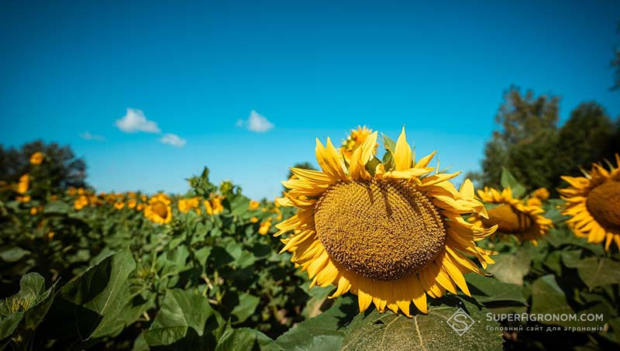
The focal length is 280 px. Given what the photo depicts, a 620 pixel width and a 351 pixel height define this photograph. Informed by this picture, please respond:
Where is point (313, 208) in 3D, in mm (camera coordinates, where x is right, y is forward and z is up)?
(17, 1404, -162)

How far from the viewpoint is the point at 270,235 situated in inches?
135

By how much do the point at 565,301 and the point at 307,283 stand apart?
2029 millimetres

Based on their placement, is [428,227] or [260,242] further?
[260,242]

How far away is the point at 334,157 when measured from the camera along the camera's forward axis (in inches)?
48.1

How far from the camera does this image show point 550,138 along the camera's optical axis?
84.8 ft

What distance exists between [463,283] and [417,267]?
0.20m

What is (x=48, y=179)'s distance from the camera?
3996 mm

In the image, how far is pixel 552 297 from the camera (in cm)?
222

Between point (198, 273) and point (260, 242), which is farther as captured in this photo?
point (260, 242)

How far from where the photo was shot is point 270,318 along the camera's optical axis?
330 centimetres

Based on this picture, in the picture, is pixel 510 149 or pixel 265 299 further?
pixel 510 149

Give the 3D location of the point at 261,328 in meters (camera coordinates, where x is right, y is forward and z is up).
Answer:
(-0.48, 2.80, -1.53)

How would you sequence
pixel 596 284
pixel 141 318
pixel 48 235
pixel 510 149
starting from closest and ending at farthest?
pixel 596 284 < pixel 141 318 < pixel 48 235 < pixel 510 149

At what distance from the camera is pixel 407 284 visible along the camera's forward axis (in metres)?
1.33

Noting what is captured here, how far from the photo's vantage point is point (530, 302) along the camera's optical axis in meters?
2.38

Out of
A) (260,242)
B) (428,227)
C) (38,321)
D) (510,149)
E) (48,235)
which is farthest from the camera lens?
(510,149)

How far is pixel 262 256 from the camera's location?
2.68 m

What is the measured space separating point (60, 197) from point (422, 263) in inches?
213

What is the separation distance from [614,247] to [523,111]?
1865 inches

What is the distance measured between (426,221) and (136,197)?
29.7ft

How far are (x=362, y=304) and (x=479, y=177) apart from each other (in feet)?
131

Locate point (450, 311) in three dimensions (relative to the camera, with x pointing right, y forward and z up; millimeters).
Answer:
(554, 1112, -535)
